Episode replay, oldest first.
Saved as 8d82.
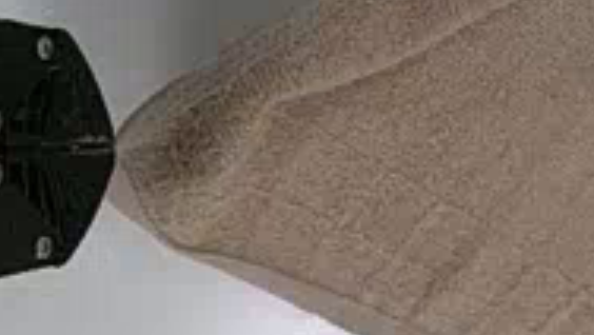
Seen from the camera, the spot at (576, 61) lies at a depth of 10 inches.
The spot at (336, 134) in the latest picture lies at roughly 10 inches from the camera.
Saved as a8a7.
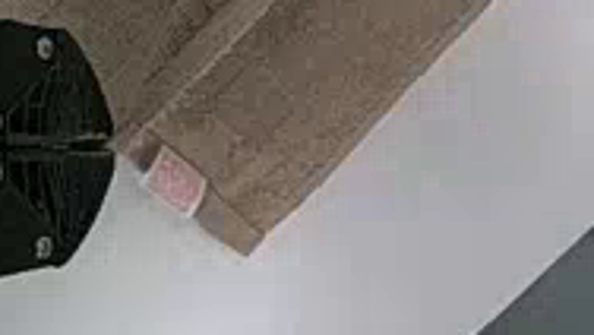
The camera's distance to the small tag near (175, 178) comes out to 12 inches.
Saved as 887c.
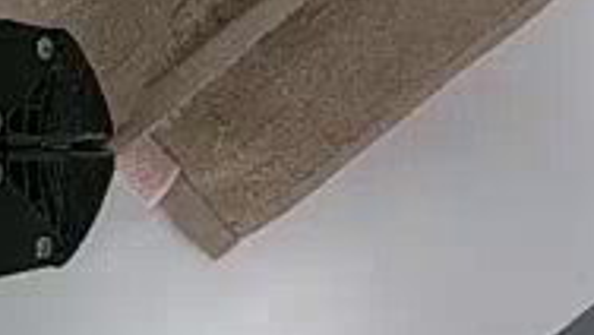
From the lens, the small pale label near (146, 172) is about 11 inches away.
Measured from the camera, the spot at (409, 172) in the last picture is 12 inches away.
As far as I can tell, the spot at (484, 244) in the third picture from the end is 12 inches from the camera.
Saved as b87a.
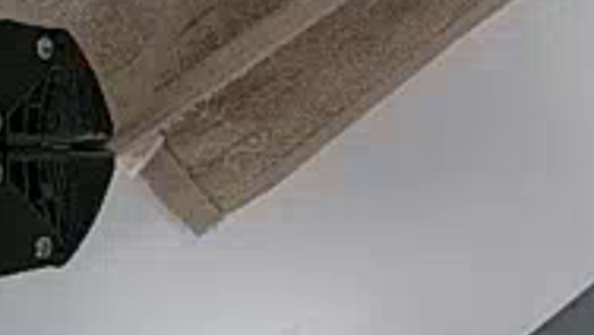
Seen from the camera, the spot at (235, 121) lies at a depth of 11 inches.
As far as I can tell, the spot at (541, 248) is 13 inches from the camera.
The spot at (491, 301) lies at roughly 13 inches from the camera.
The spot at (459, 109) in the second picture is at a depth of 14 inches.
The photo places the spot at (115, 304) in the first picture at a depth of 12 inches.
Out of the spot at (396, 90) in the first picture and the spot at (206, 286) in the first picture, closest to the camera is the spot at (396, 90) in the first picture.
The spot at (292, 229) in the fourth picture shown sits 12 inches from the camera.
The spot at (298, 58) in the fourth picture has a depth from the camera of 11 inches.
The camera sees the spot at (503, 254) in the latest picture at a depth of 13 inches.
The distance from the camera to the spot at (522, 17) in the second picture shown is 14 inches.
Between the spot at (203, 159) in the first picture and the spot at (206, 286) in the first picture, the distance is 3 inches.
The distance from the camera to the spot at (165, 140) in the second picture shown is 12 inches.
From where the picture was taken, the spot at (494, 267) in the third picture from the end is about 15 inches away.
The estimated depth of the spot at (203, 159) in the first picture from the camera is 10 inches.
